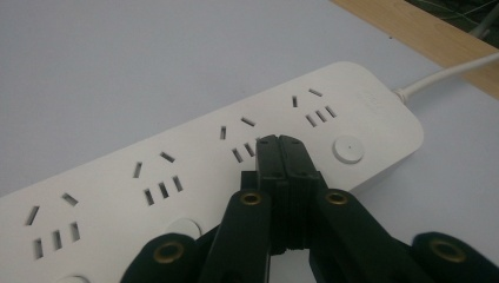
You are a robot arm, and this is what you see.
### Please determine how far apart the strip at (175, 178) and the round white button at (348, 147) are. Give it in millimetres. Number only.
80

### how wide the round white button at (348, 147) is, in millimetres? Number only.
15

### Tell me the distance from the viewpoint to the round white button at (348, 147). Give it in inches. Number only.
5

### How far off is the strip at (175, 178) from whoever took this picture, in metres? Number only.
0.11

